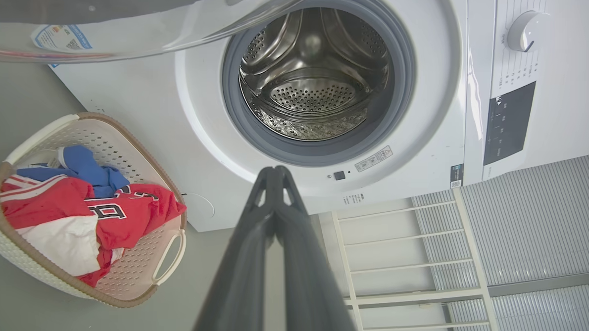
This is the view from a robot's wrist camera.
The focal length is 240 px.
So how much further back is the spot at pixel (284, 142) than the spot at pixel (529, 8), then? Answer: 219 mm
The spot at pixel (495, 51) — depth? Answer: 372 mm
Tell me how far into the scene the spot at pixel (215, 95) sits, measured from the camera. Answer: 457 mm
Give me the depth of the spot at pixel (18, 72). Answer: 393 mm
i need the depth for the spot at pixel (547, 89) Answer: 424 mm
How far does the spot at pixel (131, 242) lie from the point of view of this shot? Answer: 424 mm
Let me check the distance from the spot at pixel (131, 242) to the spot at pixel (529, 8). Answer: 738 mm
